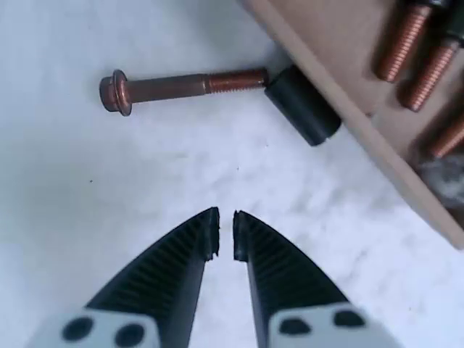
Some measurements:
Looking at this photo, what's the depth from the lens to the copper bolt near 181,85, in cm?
Its depth is about 15.0 centimetres.
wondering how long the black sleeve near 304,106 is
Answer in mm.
My estimate is 37 millimetres.
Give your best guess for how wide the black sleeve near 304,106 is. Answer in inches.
It's about 0.7 inches across.
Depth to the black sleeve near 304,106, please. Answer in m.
Maybe 0.144 metres.
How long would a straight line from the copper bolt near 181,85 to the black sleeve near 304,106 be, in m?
They're about 0.056 metres apart.
